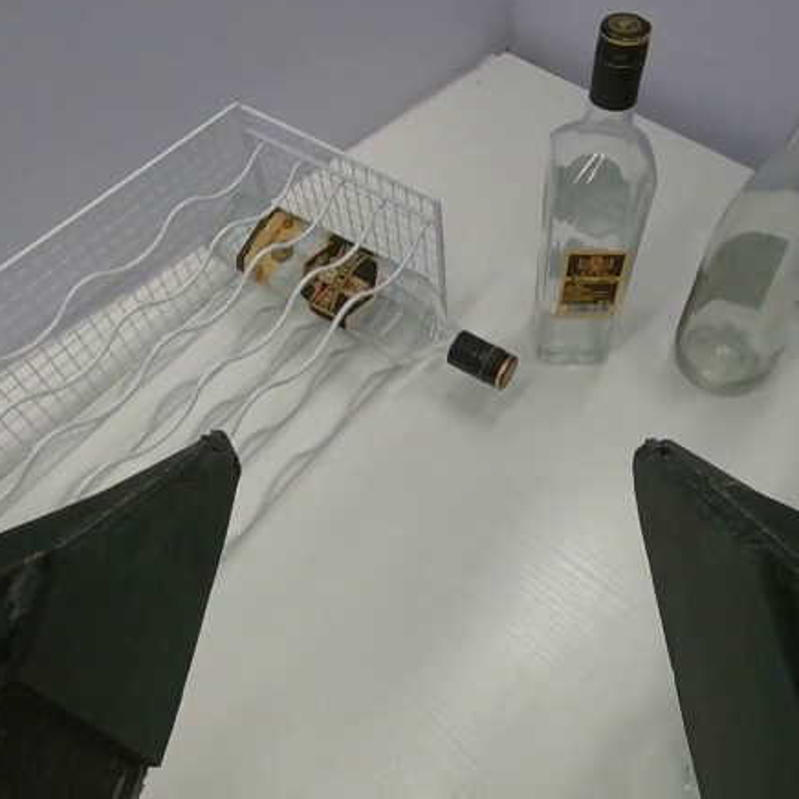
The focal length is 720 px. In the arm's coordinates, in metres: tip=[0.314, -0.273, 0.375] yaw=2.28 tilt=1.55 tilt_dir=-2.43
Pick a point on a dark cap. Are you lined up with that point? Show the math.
Dark cap: at (484, 360)
Going straight down, the gripper lands at: (453, 770)
Error right in the image ≈ 0.021 m
Error up in the image ≈ 0.258 m
Image right, in the arm's axes = (cos(yaw), sin(yaw)) = (cos(2.28), sin(2.28)) = (-0.651, 0.759)
Image up, in the arm's axes = (-sin(yaw), cos(yaw)) = (-0.759, -0.651)
Move = error right × image right + error up × image up = 0.021 × (-0.651, 0.759) + 0.258 × (-0.759, -0.651) = (-0.209, -0.152) m
New position = tip + move = (0.314, -0.273) + (-0.209, -0.152) = (0.105, -0.425) m
Distance to move = √((-0.209)² + (-0.152)²) = 0.258 m
Lined up (within 0.02 m)? 0.258 ≥ 0.02, so no
